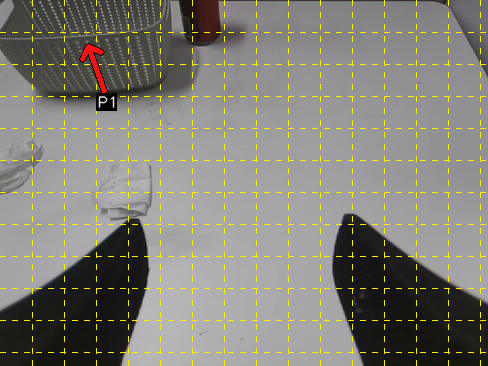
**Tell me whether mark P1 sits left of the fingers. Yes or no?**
Yes.

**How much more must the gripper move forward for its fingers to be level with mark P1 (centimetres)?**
34.0

